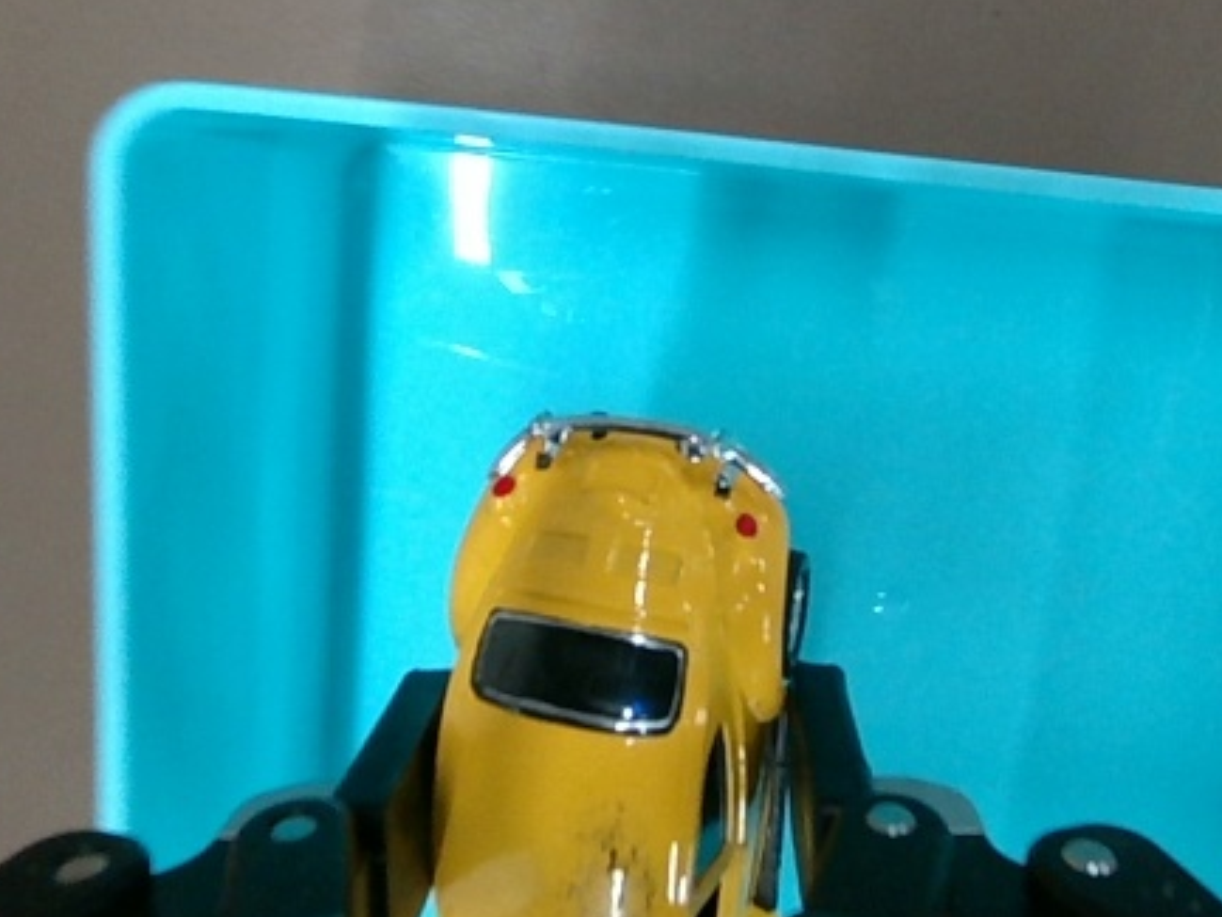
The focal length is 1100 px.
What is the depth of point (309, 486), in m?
0.259
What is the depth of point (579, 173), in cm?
27.0
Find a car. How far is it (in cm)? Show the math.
Pixel: (627, 596)
Edge pixels: (450, 688), (779, 717)
Size in pixels = √((779 − 450)² + (717 − 688)²) = 330 px
Actual size ≈ 4.1 cm
Distance = focal length × actual size ÷ size in pixels = 1100 × 4.1 ÷ 330 = 13.7 cm
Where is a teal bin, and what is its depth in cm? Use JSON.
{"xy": [1183, 489], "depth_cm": 29.1}
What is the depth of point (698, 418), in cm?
28.2
